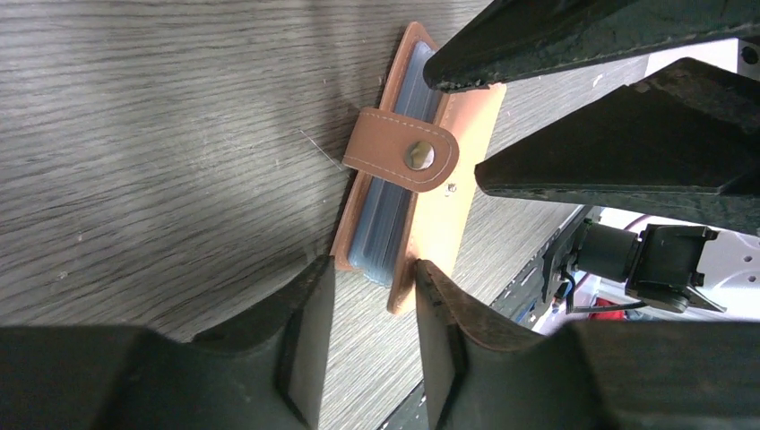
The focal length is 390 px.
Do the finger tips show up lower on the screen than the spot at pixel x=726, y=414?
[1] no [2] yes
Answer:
1
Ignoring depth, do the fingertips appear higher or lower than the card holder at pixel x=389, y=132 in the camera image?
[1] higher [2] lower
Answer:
2
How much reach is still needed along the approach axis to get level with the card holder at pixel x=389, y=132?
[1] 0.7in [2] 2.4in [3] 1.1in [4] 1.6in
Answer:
3
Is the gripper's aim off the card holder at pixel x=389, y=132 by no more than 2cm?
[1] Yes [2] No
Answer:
2
